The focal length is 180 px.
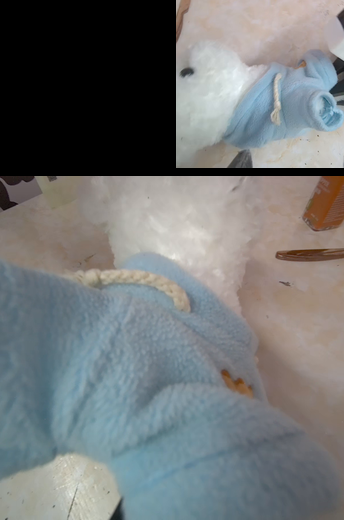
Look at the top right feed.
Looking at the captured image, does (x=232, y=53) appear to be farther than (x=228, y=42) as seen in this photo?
No

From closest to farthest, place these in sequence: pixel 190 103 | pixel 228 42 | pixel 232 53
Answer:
pixel 190 103 < pixel 232 53 < pixel 228 42

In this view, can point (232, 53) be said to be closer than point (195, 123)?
No

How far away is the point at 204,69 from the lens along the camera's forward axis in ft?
0.670

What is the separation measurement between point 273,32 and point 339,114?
0.280 metres

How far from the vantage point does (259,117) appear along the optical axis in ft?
0.670

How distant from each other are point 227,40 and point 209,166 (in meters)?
0.221

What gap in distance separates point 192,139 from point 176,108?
3.5cm

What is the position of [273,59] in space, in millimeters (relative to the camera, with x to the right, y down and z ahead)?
(31, -51, 382)

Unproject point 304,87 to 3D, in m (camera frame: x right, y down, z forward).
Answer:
(0.047, 0.003, 0.186)

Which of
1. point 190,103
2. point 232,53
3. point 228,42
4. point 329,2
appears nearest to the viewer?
point 190,103

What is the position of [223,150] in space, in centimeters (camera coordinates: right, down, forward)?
(-5.0, 9.1, 30.8)

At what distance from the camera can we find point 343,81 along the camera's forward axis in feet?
0.677

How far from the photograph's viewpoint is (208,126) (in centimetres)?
20.3

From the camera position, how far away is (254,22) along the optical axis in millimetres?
427

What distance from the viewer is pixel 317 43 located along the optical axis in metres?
0.403

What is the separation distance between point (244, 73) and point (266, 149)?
13.6 centimetres

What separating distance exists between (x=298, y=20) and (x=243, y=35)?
14.4cm

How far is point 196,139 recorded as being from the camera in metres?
0.211

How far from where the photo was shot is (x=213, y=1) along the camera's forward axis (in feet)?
1.487

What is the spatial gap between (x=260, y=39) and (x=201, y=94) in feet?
0.785

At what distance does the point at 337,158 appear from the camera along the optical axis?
0.299 m
